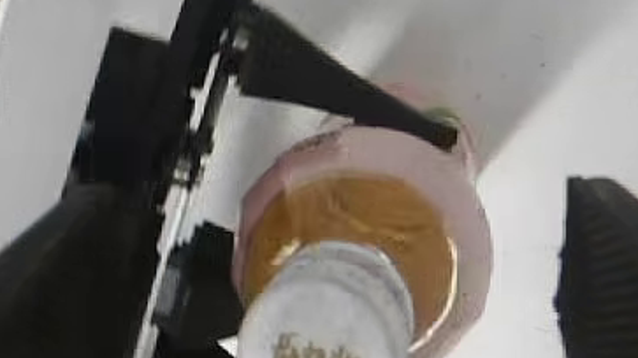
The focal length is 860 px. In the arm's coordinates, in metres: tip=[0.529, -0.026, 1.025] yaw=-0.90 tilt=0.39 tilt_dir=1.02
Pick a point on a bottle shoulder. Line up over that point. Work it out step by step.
Bottle shoulder: pixel (384, 227)
Going straight down, the gripper lands at: (386, 151)
Error right in the image ≈ 0.001 m
Error up in the image ≈ -0.015 m
Image right, in the arm's axes = (cos(yaw), sin(yaw)) = (cos(-0.90), sin(-0.90)) = (0.622, -0.783)
Image up, in the arm's axes = (-sin(yaw), cos(yaw)) = (0.783, 0.622)
Move = error right × image right + error up × image up = 0.001 × (0.622, -0.783) + (-0.015) × (0.783, 0.622) = (-0.011, -0.010) m
New position = tip + move = (0.529, -0.026) + (-0.011, -0.010) = (0.518, -0.036) m
Length of the move = √((-0.011)² + (-0.010)²) = 0.015 m
Lined up before moving (within 0.02 m)? 0.015 < 0.02, so yes
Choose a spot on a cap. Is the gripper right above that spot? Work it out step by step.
Cap: pixel (322, 355)
Going straight down, the gripper lands at: (386, 151)
Error right in the image ≈ -0.007 m
Error up in the image ≈ -0.026 m
Image right, in the arm's axes = (cos(yaw), sin(yaw)) = (cos(-0.90), sin(-0.90)) = (0.622, -0.783)
Image up, in the arm's axes = (-sin(yaw), cos(yaw)) = (0.783, 0.622)
Move = error right × image right + error up × image up = -0.007 × (0.622, -0.783) + (-0.026) × (0.783, 0.622) = (-0.025, -0.011) m
New position = tip + move = (0.529, -0.026) + (-0.025, -0.011) = (0.504, -0.037) m
Length of the move = √((-0.025)² + (-0.011)²) = 0.027 m
Lined up (within 0.02 m)? 0.027 ≥ 0.02, so no
